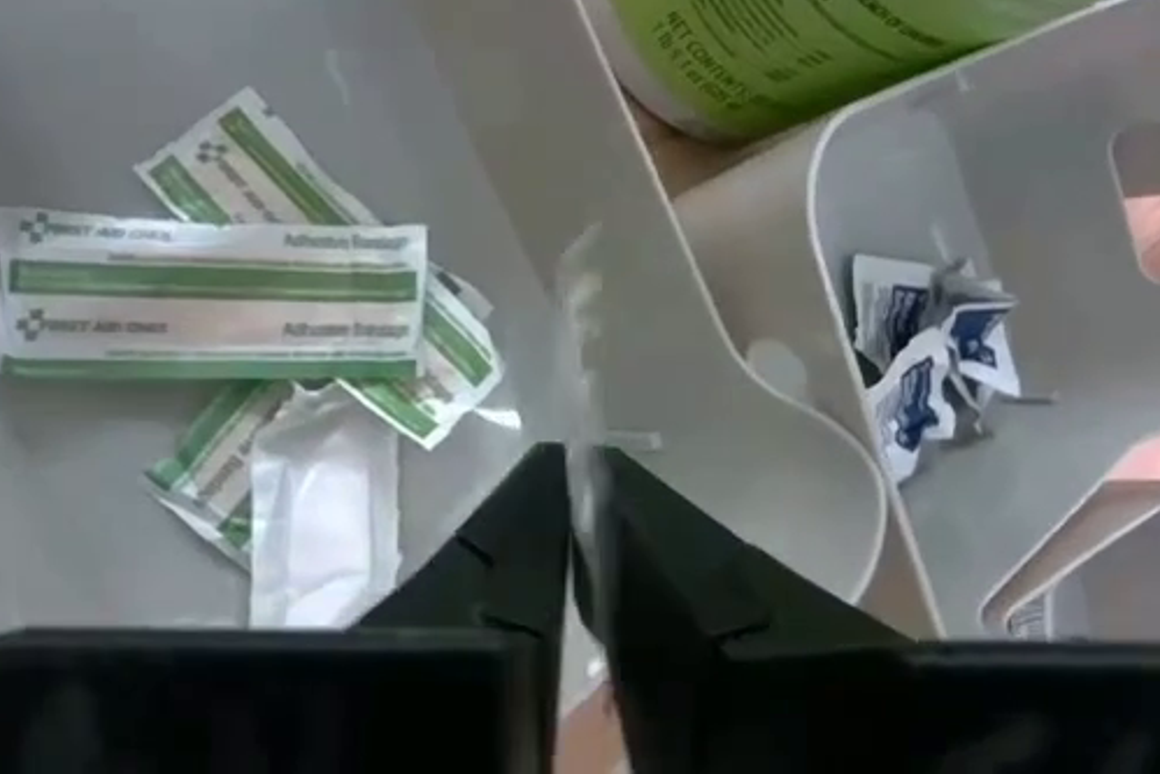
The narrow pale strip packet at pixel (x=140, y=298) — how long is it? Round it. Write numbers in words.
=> Nine centimetres
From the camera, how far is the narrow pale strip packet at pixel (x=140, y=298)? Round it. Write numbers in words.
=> Sixteen centimetres
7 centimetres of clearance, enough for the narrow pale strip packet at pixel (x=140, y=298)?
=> Yes
